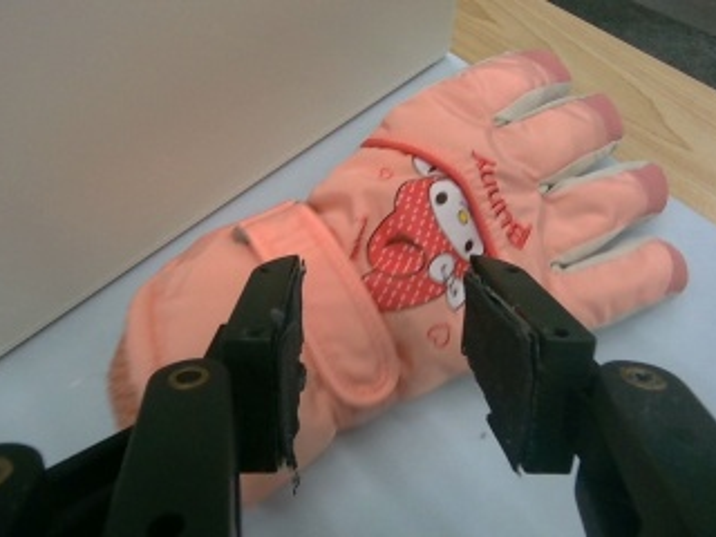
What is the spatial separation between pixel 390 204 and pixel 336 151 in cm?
9.2

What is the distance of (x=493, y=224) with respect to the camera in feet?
0.507

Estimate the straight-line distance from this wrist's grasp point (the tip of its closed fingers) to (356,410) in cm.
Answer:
4.4

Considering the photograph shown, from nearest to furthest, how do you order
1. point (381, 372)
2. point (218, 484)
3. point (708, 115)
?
1. point (218, 484)
2. point (381, 372)
3. point (708, 115)

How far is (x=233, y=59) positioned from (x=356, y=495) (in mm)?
156

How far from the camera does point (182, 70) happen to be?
0.529ft

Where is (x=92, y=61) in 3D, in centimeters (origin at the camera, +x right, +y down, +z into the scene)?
(-7.8, -6.1, 14.0)

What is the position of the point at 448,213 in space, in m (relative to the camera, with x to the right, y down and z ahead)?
(0.027, -0.017, 0.148)

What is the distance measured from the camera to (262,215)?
0.152 meters

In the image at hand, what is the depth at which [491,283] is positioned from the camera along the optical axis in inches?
3.68

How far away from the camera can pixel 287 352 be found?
8.3 cm

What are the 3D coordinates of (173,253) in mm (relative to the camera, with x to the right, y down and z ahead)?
(-79, -6, 205)

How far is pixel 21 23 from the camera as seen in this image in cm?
12.2

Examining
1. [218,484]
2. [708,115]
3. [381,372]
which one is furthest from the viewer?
[708,115]

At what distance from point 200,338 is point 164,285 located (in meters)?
0.024

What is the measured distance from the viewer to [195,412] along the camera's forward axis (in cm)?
6.3

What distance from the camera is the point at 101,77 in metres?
0.144

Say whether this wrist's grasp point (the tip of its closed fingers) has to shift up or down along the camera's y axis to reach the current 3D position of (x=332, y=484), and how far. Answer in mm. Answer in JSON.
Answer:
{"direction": "down", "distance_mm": 62}

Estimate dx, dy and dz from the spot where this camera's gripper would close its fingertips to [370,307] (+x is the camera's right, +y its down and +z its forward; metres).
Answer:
(-0.002, 0.003, 0.026)

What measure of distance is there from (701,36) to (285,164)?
1280mm

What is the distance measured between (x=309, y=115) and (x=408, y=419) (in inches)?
5.34

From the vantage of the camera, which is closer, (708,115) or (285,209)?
(285,209)

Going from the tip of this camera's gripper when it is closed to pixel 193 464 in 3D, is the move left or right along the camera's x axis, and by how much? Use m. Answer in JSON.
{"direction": "left", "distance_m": 0.024}

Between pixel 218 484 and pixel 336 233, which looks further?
pixel 336 233

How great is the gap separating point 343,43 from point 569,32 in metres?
0.161

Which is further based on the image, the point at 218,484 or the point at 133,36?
the point at 133,36

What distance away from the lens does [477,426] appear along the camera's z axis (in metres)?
0.164
